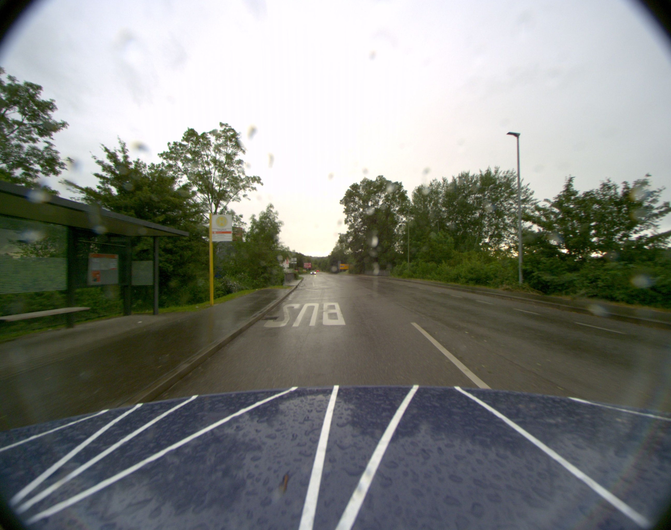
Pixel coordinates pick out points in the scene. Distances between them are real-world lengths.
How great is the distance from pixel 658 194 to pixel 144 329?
757 inches

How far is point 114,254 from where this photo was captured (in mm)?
6641

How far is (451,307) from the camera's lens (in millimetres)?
9494

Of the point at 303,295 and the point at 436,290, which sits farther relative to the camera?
the point at 436,290

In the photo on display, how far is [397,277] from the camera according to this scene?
3013cm

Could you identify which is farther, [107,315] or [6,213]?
[107,315]

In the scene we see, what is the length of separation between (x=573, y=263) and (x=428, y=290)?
22.8 feet

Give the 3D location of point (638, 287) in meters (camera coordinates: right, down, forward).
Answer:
(10.13, 0.66, 7.92)

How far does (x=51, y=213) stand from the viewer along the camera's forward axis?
142 inches

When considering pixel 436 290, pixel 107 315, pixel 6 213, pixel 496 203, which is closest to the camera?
pixel 6 213

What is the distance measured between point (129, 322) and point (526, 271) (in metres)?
16.6

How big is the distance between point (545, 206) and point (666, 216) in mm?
4270

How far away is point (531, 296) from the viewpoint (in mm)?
11088

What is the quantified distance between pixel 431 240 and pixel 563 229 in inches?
554

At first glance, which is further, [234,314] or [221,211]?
[221,211]

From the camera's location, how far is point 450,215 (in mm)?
36072

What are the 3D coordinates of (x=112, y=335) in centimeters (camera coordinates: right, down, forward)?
(-504, 153, 530)

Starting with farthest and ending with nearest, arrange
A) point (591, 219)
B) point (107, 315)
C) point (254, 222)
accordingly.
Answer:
point (254, 222) → point (591, 219) → point (107, 315)

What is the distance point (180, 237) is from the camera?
6.67m

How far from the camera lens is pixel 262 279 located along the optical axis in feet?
58.0

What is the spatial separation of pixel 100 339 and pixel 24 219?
8.52ft

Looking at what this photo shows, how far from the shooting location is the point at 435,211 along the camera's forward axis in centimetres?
4215

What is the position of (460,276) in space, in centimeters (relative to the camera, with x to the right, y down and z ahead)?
(995, 72, 1896)
